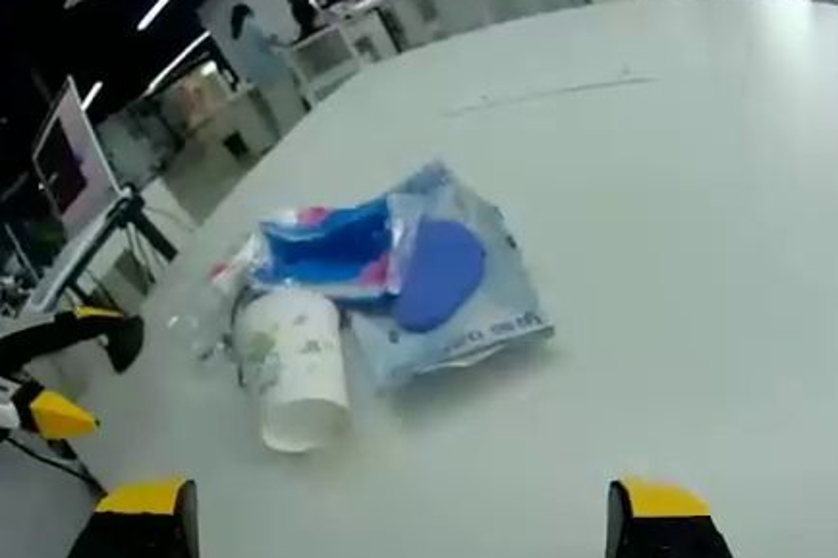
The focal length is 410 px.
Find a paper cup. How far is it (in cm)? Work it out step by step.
Pixel: (286, 334)
Edge pixels: (283, 289), (299, 451)
Size in pixels = √((299 - 283)² + (451 - 289)²) = 163 px
Actual size ≈ 10.0 cm
Distance = focal length · actual size / size in pixels = 410 · 10.0 / 163 = 25.2 cm
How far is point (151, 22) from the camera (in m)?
3.629
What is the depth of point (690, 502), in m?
0.070
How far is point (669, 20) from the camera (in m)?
0.481
